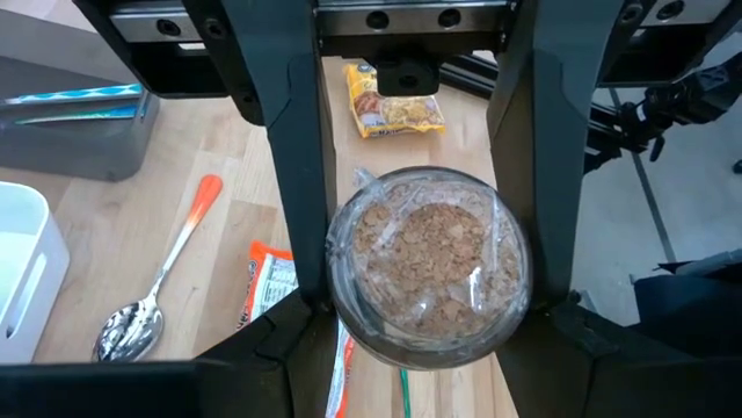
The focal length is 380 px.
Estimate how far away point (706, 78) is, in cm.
58.9
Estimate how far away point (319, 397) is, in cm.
7.9
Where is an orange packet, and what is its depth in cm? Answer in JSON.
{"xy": [274, 283], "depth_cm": 33.0}
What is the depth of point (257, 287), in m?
0.324
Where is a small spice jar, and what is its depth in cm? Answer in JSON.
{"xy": [429, 254], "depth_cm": 6.5}
